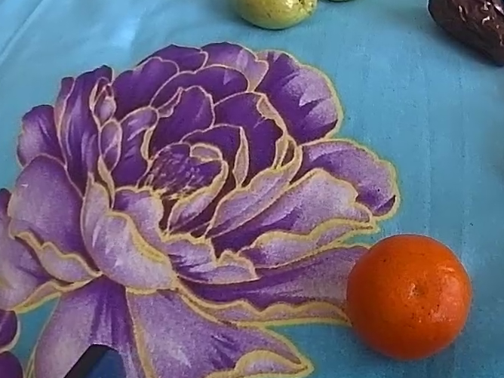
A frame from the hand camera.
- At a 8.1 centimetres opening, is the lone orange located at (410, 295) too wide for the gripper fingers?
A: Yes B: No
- B: No
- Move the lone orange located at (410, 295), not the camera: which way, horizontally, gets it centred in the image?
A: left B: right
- A: left
